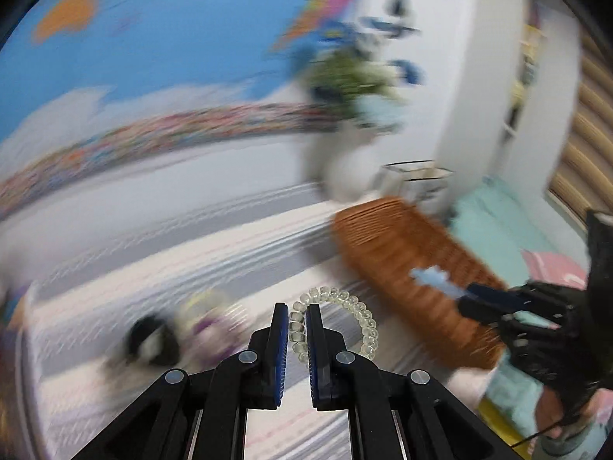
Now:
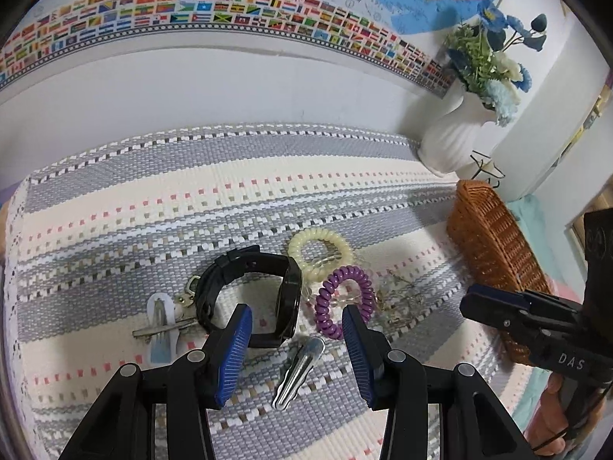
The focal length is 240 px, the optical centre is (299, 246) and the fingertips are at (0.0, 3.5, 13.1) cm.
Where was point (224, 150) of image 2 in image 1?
[146, 249]
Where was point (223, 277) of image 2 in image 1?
[134, 338]
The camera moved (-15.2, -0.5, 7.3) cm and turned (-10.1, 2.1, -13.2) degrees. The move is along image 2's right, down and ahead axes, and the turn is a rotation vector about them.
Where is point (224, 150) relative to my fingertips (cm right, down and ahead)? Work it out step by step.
In image 1: (146, 249)
Lens distortion: too large to triangulate
Depth by eye ≈ 22.3 cm
Right of the camera ≈ -7.7 cm
Down from the camera ≈ -9.8 cm
Offset = (right, down, depth) - fingertips = (-7.7, -9.8, 22.3) - (0.0, 3.5, 13.1) = (-7.7, -13.3, 9.2) cm
Would closing now pinch that exact spot? no
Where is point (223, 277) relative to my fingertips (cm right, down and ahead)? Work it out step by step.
In image 1: (134, 338)
Lens distortion: too large to triangulate
Depth by eye ≈ 15.2 cm
Right of the camera ≈ -5.0 cm
Down from the camera ≈ 2.0 cm
Offset = (right, down, depth) - fingertips = (-5.0, 2.0, 15.2) - (0.0, 3.5, 13.1) = (-5.0, -1.5, 2.1) cm
Would closing now pinch that exact spot? no
